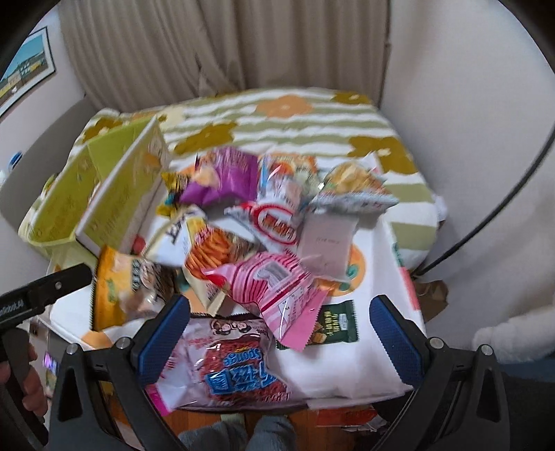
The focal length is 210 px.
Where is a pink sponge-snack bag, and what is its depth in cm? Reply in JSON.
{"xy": [272, 285], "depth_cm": 19.7}
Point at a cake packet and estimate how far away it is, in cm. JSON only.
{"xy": [131, 287], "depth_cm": 17.0}
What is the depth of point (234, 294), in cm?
20.4
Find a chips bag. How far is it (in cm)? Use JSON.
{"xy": [214, 368], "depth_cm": 15.0}
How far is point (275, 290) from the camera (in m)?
0.20
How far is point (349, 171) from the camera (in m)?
0.27
